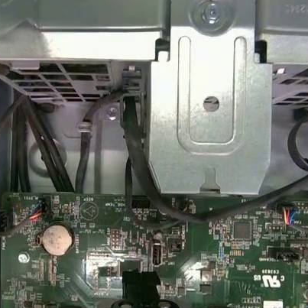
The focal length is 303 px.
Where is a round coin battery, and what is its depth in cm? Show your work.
Pixel: (56, 240)
Endpoints: (45, 229), (67, 250)
Size in the image = √((67 - 45)² + (250 - 229)²) = 30 px
True size ≈ 2.0 cm
Distance = focal length × true size / size in the image = 303 × 2.0 / 30 = 20.2 cm
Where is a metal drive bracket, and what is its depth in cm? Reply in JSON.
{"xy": [211, 95], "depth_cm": 12.0}
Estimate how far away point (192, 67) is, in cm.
12.0
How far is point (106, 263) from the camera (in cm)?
20.5
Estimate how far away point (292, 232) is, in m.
0.202
